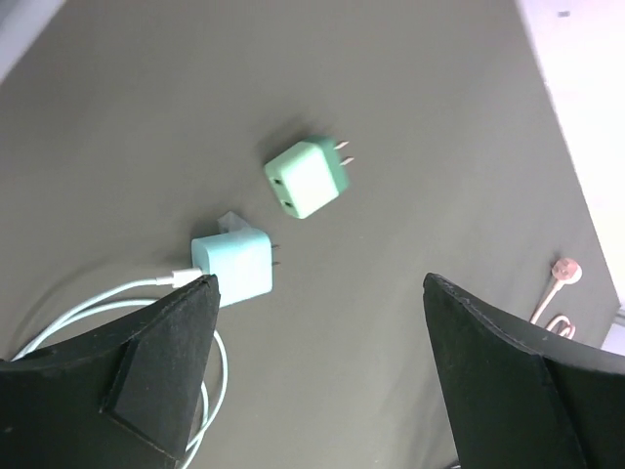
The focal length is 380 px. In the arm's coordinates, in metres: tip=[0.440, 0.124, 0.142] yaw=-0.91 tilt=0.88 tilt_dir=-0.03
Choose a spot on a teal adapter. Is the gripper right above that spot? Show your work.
Teal adapter: pixel (235, 254)
Where the gripper would land: (217, 236)
Gap right in the image ≈ 0.008 m
Gap up in the image ≈ -0.010 m
Image right, in the arm's axes = (cos(yaw), sin(yaw)) = (cos(-0.91), sin(-0.91)) = (0.614, -0.790)
Image up, in the arm's axes = (-sin(yaw), cos(yaw)) = (0.790, 0.614)
Move = gap right * image right + gap up * image up = 0.008 * (0.614, -0.790) + (-0.010) * (0.790, 0.614) = (-0.003, -0.012) m
Target = tip + move = (0.440, 0.124) + (-0.003, -0.012) = (0.437, 0.112) m
Distance to move = sqrt((-0.003)^2 + (-0.012)^2) = 0.012 m
Lined up (within 0.02 m)? 0.012 < 0.02, so yes
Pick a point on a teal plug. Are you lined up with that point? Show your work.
Teal plug: pixel (307, 176)
Where the gripper would land: (217, 236)
Gap right in the image ≈ 0.060 m
Gap up in the image ≈ 0.033 m
Image right, in the arm's axes = (cos(yaw), sin(yaw)) = (cos(-0.91), sin(-0.91)) = (0.614, -0.790)
Image up, in the arm's axes = (-sin(yaw), cos(yaw)) = (0.790, 0.614)
Move = gap right * image right + gap up * image up = 0.060 * (0.614, -0.790) + 0.033 * (0.790, 0.614) = (0.063, -0.027) m
Target = tip + move = (0.440, 0.124) + (0.063, -0.027) = (0.503, 0.097) m
Distance to move = sqrt(0.063^2 + (-0.027)^2) = 0.069 m
Lined up (within 0.02 m)? 0.069 >= 0.02, so no
